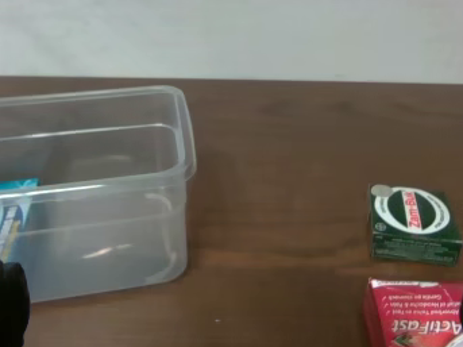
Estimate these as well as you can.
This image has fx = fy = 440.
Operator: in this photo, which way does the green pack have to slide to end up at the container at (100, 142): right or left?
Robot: left
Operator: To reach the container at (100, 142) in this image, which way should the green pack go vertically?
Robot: up
